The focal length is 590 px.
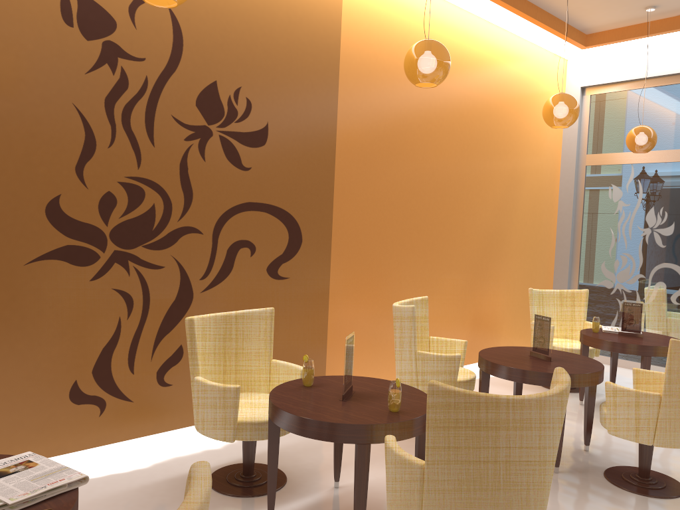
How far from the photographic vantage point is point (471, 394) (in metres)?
2.16

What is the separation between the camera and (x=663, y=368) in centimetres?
691

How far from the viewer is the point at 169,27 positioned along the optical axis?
3.91m

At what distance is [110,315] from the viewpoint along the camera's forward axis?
377cm

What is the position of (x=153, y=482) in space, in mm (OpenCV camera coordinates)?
(-1120, 1362, 3527)

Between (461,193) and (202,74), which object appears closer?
(202,74)

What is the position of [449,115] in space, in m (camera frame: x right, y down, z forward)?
(1.12, -1.43, 6.04)

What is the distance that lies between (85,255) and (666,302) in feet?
20.7

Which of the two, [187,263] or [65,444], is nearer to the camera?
[65,444]

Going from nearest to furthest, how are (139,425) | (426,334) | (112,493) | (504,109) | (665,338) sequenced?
(112,493), (139,425), (426,334), (665,338), (504,109)

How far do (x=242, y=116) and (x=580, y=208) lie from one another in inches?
199

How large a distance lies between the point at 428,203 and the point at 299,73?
1955 mm

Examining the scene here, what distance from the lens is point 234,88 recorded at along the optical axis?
4.28 metres

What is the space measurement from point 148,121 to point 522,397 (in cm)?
291

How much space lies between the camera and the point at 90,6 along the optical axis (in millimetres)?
3560

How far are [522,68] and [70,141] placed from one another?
5.30 m

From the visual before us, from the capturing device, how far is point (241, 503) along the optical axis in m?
3.32

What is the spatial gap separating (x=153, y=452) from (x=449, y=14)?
4858 mm

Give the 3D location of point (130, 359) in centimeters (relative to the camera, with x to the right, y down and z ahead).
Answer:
(-138, 69, 388)

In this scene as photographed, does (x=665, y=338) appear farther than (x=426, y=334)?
Yes

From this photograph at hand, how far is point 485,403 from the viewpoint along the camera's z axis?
2155mm

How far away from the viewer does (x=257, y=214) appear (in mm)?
4501

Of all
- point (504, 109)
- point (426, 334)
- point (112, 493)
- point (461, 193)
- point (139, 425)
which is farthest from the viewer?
point (504, 109)
